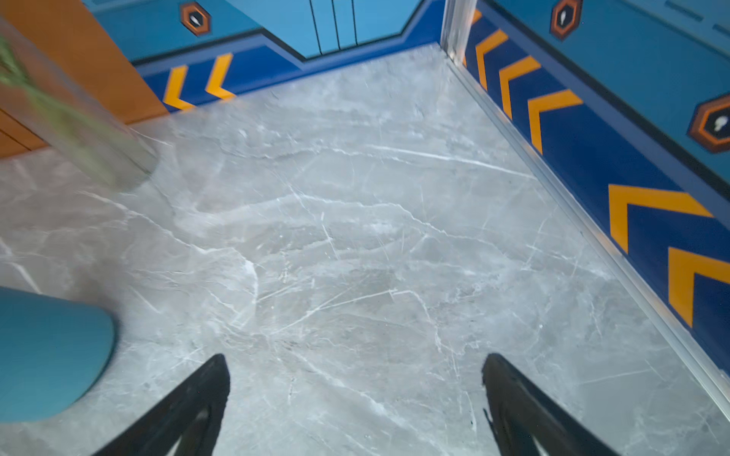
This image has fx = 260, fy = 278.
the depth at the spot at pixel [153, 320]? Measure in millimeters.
Approximately 289 mm.
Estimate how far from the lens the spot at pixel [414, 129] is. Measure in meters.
Approximately 0.390 m.
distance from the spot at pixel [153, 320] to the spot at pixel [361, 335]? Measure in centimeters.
Approximately 23.7 cm.
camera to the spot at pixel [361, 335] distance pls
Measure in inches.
Approximately 10.2 in.
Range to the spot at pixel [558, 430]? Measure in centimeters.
Approximately 6.1 cm.
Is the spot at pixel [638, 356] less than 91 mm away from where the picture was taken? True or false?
False.
